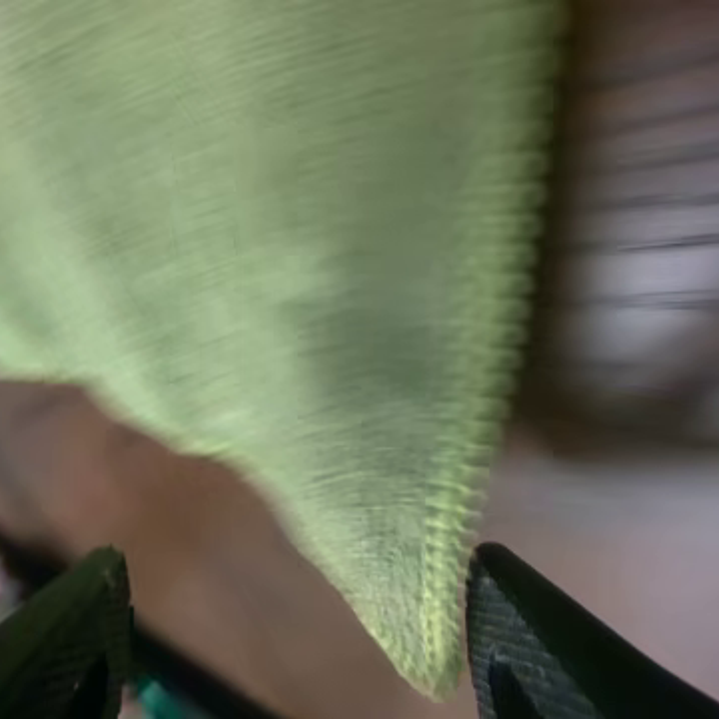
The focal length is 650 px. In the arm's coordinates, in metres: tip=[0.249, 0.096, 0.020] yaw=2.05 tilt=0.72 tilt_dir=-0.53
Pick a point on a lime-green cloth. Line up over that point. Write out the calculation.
Lime-green cloth: pixel (198, 192)
Spot straight below the gripper: (404, 449)
Error right in the picture ≈ -0.047 m
Error up in the picture ≈ 0.032 m
Picture right, in the arm's axes = (cos(yaw), sin(yaw)) = (cos(2.05), sin(2.05)) = (-0.461, 0.887)
Picture up, in the arm's axes = (-sin(yaw), cos(yaw)) = (-0.887, -0.461)
Move = error right * picture right + error up * picture up = -0.047 * (-0.461, 0.887) + 0.032 * (-0.887, -0.461) = (-0.007, -0.056) m
New position = tip + move = (0.249, 0.096) + (-0.007, -0.056) = (0.242, 0.040) m
Length of the move = sqrt((-0.007)^2 + (-0.056)^2) = 0.056 m
Lined up already (within 0.02 m)? 0.056 >= 0.02, so no
